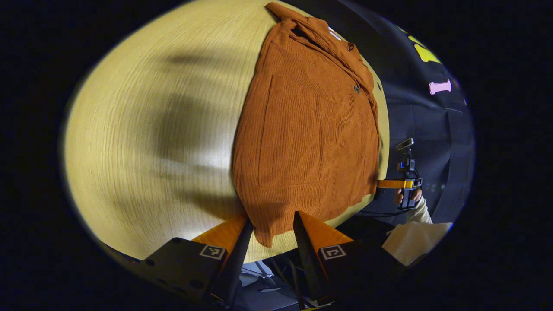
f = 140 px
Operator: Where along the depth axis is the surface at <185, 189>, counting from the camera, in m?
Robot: 0.103 m.
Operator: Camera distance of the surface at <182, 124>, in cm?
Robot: 9.3 cm.
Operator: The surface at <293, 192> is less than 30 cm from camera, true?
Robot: Yes.
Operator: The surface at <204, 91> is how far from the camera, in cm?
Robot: 9.6 cm.
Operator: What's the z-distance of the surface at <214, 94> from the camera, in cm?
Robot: 10.1 cm.
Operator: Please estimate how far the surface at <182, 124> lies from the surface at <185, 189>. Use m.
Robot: 0.065 m.
